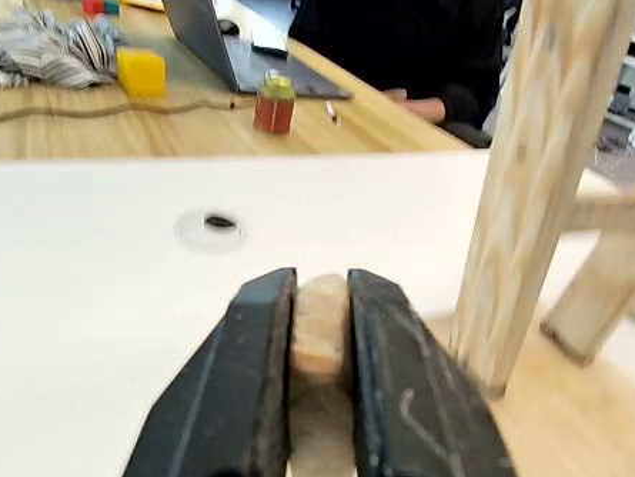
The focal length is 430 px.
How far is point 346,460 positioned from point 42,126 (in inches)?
21.80

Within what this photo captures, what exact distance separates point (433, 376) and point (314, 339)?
0.82 inches

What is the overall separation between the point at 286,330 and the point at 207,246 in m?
0.315

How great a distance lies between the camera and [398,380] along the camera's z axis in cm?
6.1

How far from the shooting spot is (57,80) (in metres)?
0.585

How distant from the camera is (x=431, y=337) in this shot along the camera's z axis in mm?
69

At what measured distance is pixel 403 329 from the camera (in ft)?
0.230

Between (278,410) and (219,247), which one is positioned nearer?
(278,410)

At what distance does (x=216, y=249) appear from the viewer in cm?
37.5

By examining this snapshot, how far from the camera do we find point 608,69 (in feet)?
0.584

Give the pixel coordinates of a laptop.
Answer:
(199,0)

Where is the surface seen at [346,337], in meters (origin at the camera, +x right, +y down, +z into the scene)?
(0.005, 0.017, 0.075)

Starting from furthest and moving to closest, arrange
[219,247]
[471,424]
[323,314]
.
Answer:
[219,247] → [323,314] → [471,424]

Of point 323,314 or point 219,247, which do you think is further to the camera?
point 219,247

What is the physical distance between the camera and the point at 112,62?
643 millimetres

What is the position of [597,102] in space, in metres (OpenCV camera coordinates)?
(0.119, -0.058, 0.186)

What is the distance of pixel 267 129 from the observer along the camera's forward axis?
2.033ft
